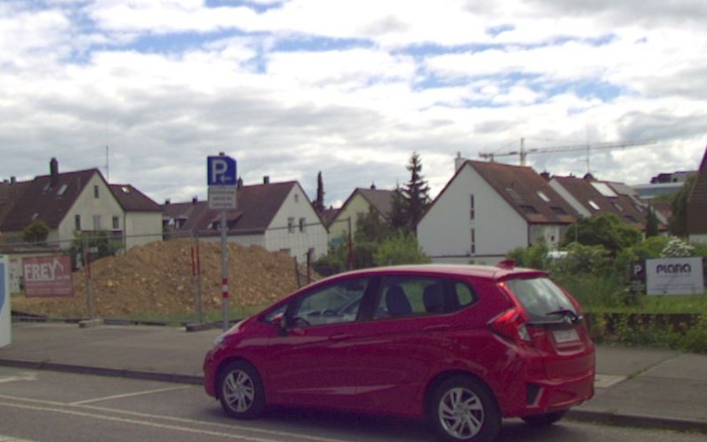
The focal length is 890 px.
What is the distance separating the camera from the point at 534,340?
737 centimetres

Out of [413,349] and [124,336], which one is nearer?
[413,349]

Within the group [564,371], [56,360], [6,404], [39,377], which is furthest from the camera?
[56,360]

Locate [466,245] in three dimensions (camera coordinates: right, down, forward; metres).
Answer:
(8.99, 1.99, 74.11)

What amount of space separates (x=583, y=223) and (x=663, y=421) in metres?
61.9

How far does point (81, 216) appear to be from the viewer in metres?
66.7

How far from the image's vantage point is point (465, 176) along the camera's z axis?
243ft

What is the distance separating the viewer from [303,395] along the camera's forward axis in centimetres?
842

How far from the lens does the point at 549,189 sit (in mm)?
80959

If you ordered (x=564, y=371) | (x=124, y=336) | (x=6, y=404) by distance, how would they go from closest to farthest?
(x=564, y=371) → (x=6, y=404) → (x=124, y=336)

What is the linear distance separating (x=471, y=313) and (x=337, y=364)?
4.51 feet

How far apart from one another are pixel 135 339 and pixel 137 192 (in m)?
58.9

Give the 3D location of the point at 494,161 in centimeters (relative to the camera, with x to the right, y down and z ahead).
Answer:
(1207, -490, 7951)

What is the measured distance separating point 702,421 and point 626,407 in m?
0.67

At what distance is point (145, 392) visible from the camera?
419 inches

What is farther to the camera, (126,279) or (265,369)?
(126,279)

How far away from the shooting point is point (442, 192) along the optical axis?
75.3 meters

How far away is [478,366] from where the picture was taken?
7.32 m

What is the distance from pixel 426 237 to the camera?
76.3 meters

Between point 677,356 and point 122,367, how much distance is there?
7499 mm

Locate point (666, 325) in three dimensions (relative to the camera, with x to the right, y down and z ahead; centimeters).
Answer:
(439, 146, 1313)

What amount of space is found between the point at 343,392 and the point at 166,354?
6.59m

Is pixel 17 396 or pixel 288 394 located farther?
pixel 17 396
